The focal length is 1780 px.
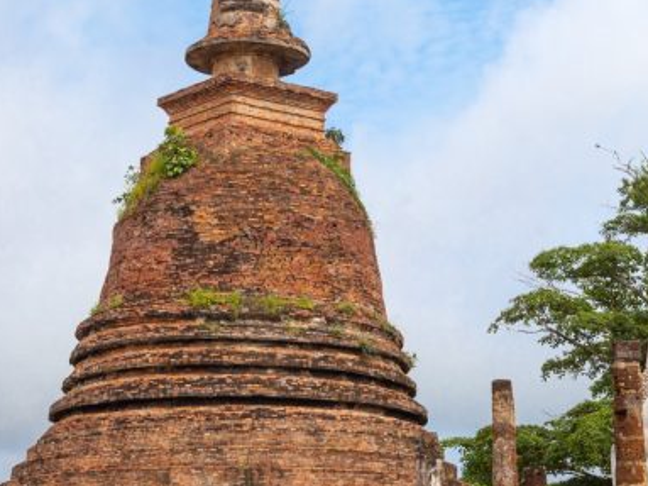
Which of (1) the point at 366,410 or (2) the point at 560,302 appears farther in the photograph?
(2) the point at 560,302

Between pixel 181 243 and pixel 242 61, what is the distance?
11.6 ft

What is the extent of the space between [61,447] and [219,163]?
5.35 meters

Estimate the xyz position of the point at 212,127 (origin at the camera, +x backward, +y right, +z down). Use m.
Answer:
(-31.02, -1.91, -1.99)

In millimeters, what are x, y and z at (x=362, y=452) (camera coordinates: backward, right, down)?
(-28196, 618, 3306)

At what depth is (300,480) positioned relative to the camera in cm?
2755

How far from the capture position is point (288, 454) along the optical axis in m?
27.8

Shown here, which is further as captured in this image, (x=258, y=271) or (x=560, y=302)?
(x=560, y=302)

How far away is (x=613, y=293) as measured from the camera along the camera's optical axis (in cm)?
4103

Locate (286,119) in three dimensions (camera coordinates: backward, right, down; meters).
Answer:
(-31.14, -0.64, -2.15)

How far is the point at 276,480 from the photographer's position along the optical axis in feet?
90.0

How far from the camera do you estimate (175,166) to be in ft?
101

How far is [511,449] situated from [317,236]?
5550 mm

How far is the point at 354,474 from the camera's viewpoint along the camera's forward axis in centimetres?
2792

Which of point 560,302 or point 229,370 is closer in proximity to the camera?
point 229,370

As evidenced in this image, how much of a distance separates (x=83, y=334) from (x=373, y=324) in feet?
16.2

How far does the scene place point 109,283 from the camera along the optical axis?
102 feet

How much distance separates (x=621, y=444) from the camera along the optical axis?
24.2 meters

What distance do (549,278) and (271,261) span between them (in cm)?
1391

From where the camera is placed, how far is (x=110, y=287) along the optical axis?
30800mm

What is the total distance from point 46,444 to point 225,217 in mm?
4687
